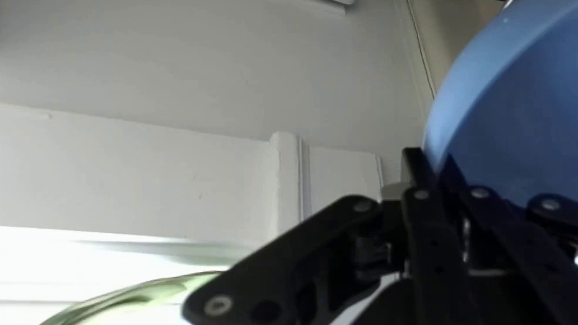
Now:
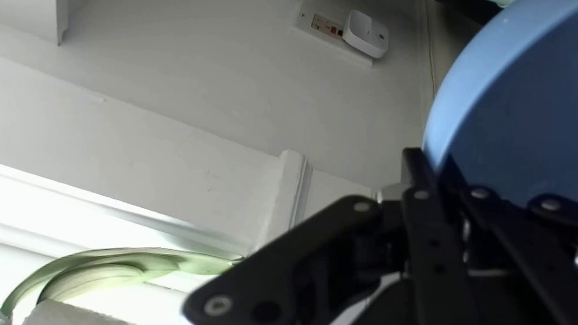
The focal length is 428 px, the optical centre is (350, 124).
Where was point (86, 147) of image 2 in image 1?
[42, 179]
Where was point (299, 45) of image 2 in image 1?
[261, 4]
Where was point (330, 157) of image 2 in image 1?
[324, 128]
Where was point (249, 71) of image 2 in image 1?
[212, 46]
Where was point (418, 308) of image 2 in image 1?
on the gripper
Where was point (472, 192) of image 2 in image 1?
on the gripper
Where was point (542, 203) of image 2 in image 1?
on the gripper
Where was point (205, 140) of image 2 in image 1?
[182, 140]
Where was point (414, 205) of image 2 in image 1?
on the gripper
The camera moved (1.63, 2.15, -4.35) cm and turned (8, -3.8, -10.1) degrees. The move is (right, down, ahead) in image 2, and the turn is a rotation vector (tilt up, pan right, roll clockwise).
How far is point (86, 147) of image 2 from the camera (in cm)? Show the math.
In image 1: (42, 179)
Lens distortion: small
With the camera's turn undone = (42, 179) rotated by (-8, 3.8, 10.1) degrees = (68, 185)
Disparity in y = 185 − 147 = 38 px
Pixels from centre = 185 − 124 = 61 px
Depth = (focal length × move down − pixels from centre × move ahead) ÷ disparity = (428 × 2.15 − 61 × (-4.35)) ÷ 38 = (920.2 − (-265.35)) ÷ 38 = 1185.55 ÷ 38 = 31.2 cm
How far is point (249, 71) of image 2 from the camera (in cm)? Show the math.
In image 1: (212, 46)
Lens distortion: small
With the camera's turn undone = (212, 46) rotated by (-8, 3.8, 10.1) degrees = (255, 88)
Disparity in y = 88 − 71 = 17 px
Pixels from centre = 88 − 124 = -36 px
Depth = (focal length × move down − pixels from centre × move ahead) ÷ disparity = (428 × 2.15 − (-36) × (-4.35)) ÷ 17 = (920.2 − 156.6) ÷ 17 = 763.6 ÷ 17 = 44.9 cm
